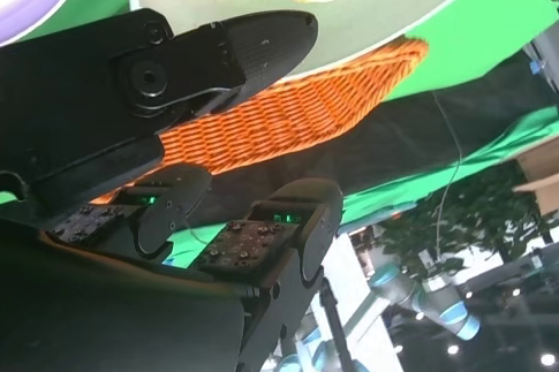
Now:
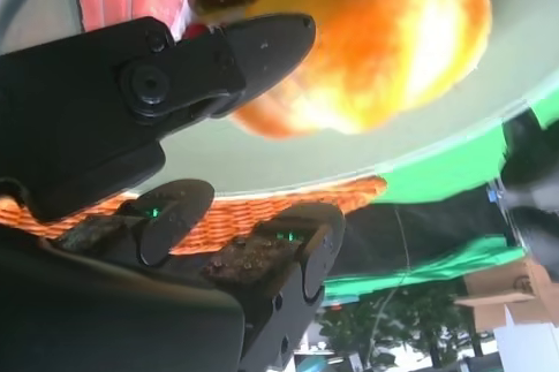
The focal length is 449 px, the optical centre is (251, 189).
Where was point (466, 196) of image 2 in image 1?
[507, 71]
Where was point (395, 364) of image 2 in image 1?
[464, 266]
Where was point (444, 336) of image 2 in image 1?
[509, 230]
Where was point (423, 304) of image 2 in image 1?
[482, 203]
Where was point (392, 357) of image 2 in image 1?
[460, 260]
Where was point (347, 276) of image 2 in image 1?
[402, 176]
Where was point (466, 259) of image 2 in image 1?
[518, 136]
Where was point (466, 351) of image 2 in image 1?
[535, 242]
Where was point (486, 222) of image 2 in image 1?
[533, 95]
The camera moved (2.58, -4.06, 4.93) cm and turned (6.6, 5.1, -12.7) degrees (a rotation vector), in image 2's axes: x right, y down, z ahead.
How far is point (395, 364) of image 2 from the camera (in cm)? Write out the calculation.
Same point in image 1: (464, 266)
Lens distortion: small
With the camera's turn undone = (464, 266) rotated by (-6.6, -5.1, 12.7) degrees = (396, 357)
Disparity in y = 357 - 364 = -7 px, too small to triangulate
Estimated depth ~ 424.2 cm
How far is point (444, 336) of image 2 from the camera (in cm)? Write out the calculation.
Same point in image 1: (509, 230)
Lens distortion: small
With the camera's turn undone = (509, 230) rotated by (-6.6, -5.1, 12.7) degrees = (444, 330)
Disparity in y = 330 - 336 = -6 px, too small to triangulate
Estimated depth ~ 416.3 cm
